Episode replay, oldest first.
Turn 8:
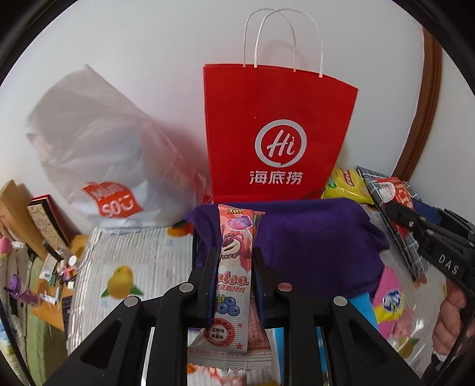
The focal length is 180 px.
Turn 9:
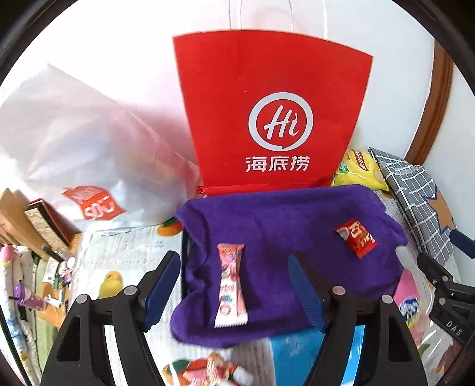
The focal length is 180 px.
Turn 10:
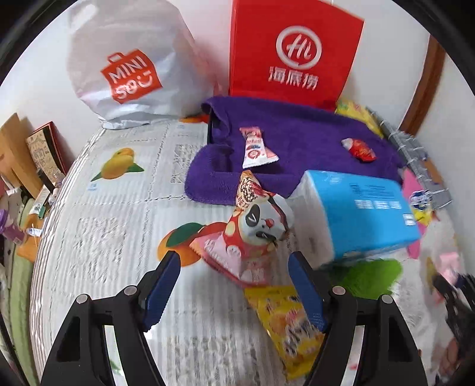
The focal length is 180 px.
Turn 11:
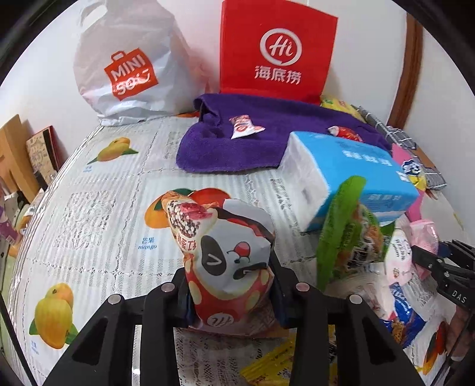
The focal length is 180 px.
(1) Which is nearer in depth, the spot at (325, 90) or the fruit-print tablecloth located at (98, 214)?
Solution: It looks like the fruit-print tablecloth located at (98, 214) is nearer.
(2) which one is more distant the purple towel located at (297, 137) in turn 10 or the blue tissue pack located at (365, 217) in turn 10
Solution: The purple towel, by depth.
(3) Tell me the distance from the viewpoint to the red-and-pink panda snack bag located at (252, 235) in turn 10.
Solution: The red-and-pink panda snack bag located at (252, 235) in turn 10 sits about 0.122 metres away.
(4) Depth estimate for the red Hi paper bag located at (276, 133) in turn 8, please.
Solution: 0.248 metres from the camera.
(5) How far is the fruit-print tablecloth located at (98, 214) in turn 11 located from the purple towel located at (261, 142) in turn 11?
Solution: My estimate is 0.184 metres.
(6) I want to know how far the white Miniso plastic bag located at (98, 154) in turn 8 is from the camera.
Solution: Maybe 0.170 metres.
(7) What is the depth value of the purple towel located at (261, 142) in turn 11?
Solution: Around 0.180 metres.
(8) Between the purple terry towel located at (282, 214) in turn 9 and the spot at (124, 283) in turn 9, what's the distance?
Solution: My estimate is 0.285 metres.
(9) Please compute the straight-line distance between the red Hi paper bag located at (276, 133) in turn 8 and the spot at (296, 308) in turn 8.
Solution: Roughly 0.241 metres in a straight line.
